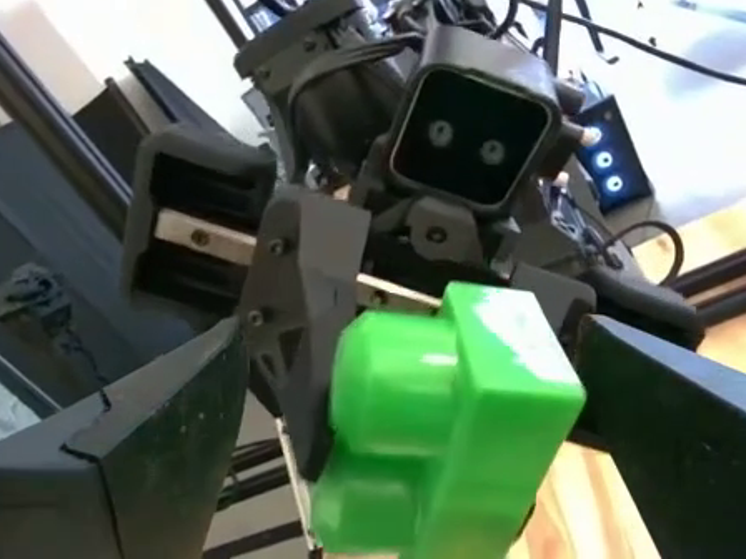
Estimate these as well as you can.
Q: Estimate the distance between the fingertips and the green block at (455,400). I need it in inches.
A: 0.8
